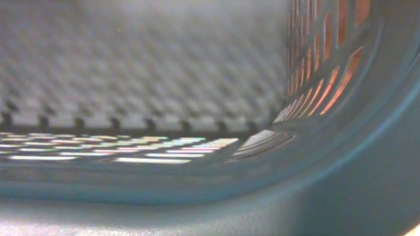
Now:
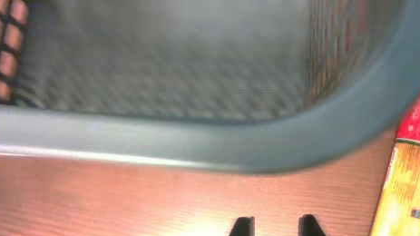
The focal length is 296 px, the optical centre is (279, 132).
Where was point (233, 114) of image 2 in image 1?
[203, 104]
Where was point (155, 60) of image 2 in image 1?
[107, 39]
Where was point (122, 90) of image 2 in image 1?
[69, 76]
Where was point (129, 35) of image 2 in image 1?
[72, 8]
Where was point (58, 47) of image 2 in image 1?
out of view
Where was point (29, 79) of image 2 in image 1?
out of view
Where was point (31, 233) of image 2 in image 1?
out of view
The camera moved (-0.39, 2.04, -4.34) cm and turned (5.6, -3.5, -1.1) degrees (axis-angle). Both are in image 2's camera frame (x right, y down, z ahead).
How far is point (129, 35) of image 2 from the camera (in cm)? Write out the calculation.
Match in image 1: (72, 8)
Lens distortion: small
With the camera's turn undone = (72, 8) rotated by (-5.6, 3.5, 1.1) degrees = (106, 41)
Parallax in x = 106 - 129 = -23 px
Pixels from centre = 106 - 279 = -173 px
Depth = (focal length × move right - pixels from centre × move ahead) / parallax = (296 × (-0.39) - (-173) × (-4.34)) / (-23) = (-115.44 - 750.82) / (-23) = -866.26 / (-23) = 37.7 cm
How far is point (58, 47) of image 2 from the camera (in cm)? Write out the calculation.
Match in image 1: out of view, so can't triangulate
Estimated depth ≈ 37.3 cm
